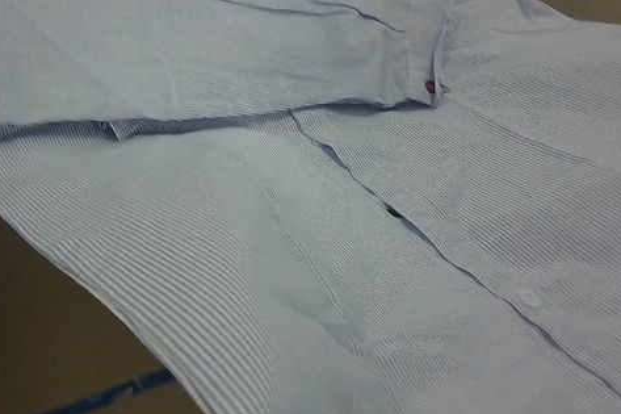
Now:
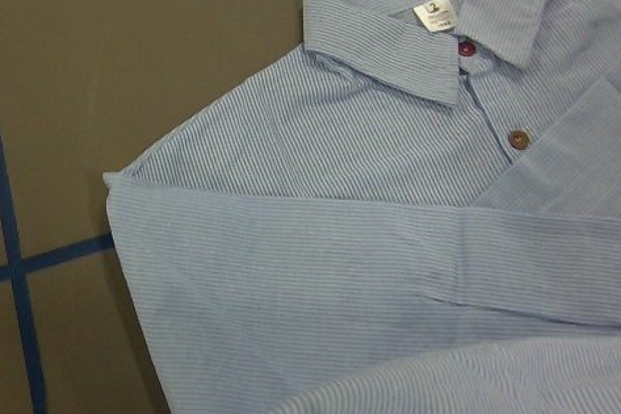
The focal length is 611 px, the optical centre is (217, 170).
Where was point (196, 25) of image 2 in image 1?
out of view
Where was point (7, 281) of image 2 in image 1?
out of view
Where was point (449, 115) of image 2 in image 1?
out of view
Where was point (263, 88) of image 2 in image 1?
out of view
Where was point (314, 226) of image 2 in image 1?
out of view
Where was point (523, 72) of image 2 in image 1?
out of view
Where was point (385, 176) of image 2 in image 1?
out of view
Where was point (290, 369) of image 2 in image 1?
[19, 1]
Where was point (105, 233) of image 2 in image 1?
out of view
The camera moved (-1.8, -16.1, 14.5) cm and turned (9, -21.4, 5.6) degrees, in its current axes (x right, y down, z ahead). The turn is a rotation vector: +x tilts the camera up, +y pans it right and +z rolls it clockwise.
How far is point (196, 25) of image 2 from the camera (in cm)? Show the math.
In image 1: out of view, so can't triangulate
Depth by eye: about 44.1 cm
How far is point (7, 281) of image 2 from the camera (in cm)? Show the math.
In image 1: out of view, so can't triangulate
Depth by eye: about 38.8 cm
